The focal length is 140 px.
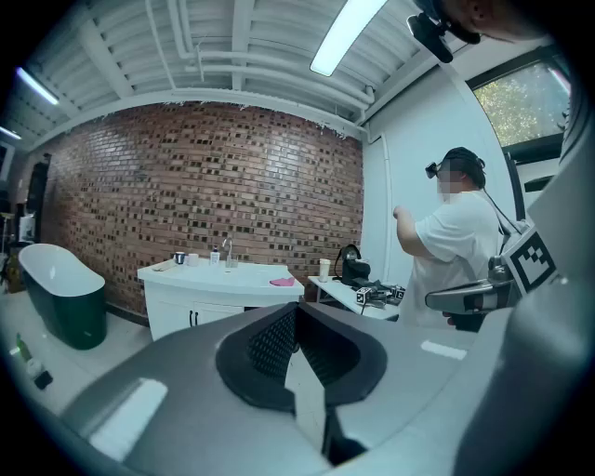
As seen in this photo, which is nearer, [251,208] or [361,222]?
[251,208]

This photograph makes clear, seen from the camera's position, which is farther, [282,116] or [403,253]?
[282,116]

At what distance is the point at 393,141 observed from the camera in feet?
3.824

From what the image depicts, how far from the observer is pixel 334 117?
132.8 centimetres

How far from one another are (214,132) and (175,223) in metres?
0.945

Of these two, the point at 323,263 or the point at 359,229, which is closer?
the point at 323,263

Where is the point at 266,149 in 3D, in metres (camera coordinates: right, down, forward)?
(-0.304, -0.865, 1.237)

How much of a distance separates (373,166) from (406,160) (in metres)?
0.450

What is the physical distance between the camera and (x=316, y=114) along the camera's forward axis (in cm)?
135.0

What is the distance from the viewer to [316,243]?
141.7 centimetres

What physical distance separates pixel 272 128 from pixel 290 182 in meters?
0.638

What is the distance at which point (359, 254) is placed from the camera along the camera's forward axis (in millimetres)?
1214

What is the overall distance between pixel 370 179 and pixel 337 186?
44.1 centimetres

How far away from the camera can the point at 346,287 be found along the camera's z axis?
1.051m

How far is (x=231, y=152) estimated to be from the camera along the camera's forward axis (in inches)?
44.65

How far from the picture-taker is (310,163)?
1.387 m

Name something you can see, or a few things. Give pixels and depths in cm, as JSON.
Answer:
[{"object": "cabinet", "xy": [200, 307], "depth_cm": 67.7}]

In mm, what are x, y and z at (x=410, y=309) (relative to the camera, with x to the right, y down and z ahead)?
(489, 313, 471)
